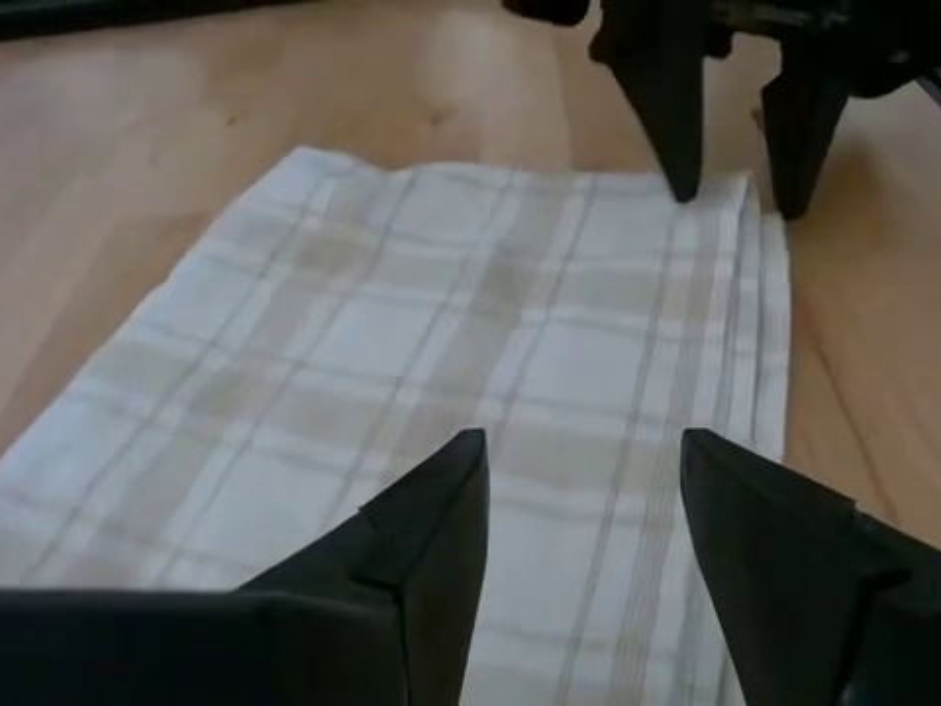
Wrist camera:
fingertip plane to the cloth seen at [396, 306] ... 15.7 cm
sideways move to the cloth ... left 6.4 cm
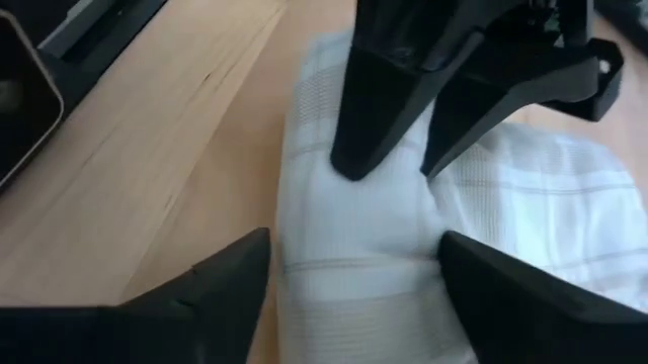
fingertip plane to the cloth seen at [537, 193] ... 6.3 cm
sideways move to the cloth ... right 10.0 cm
